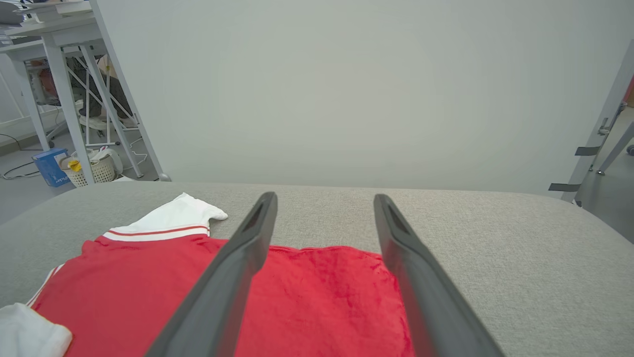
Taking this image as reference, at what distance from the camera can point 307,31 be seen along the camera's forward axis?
47.8cm

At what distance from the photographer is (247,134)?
63.2cm

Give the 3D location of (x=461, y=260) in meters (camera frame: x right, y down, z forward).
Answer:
(0.163, 0.091, 0.269)

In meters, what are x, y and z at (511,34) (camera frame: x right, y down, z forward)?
(0.330, -0.242, 0.395)

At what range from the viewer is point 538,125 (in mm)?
448

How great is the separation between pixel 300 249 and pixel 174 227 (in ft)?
0.59

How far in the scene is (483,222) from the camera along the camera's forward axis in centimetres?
32.6

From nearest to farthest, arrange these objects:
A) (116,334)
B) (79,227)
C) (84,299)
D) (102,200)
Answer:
(116,334)
(84,299)
(79,227)
(102,200)

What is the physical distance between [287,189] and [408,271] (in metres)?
0.37

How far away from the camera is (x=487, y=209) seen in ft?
1.17

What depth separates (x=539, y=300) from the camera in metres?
0.22

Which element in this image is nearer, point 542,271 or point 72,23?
point 542,271

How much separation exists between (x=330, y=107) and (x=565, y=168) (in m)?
0.49

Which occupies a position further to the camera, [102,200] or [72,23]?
[72,23]

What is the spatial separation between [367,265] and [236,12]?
0.54 m

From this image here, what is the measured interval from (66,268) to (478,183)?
2.331ft

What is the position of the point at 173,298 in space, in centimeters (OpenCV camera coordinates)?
(-14.4, 12.1, 24.3)

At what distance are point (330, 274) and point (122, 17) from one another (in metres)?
0.75

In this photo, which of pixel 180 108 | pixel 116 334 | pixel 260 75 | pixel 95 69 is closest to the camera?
pixel 116 334

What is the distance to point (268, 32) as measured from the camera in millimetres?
499

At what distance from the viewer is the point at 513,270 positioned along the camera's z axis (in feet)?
0.83

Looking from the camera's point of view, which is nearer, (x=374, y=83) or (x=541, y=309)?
(x=541, y=309)

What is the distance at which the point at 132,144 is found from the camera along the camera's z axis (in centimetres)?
179.9
